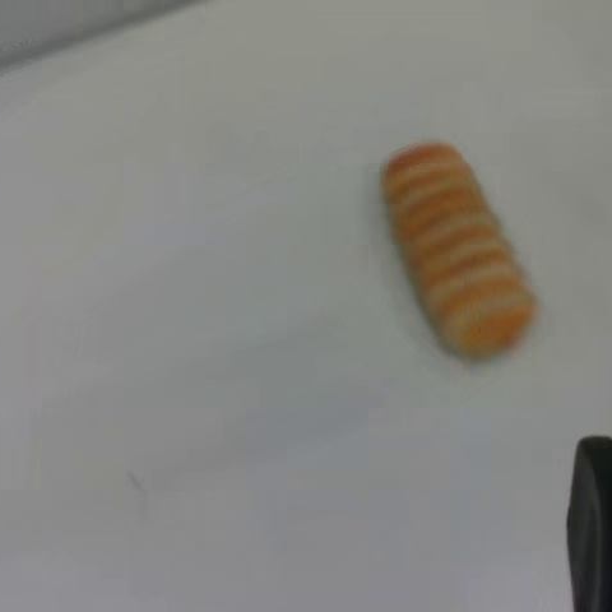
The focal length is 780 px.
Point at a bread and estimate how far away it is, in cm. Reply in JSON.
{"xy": [477, 298], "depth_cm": 44.4}
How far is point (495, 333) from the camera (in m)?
0.445
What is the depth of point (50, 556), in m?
0.439
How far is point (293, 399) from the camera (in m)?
0.468
